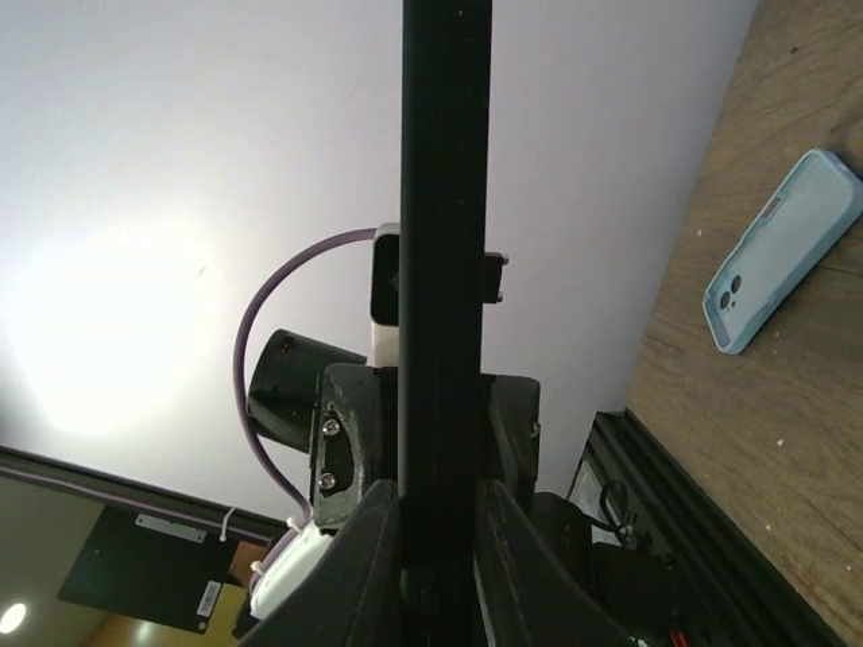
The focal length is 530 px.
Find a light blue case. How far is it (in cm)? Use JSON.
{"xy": [816, 202], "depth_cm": 36.5}
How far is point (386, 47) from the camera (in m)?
0.62
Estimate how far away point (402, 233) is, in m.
0.08
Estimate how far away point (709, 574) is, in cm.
37.3
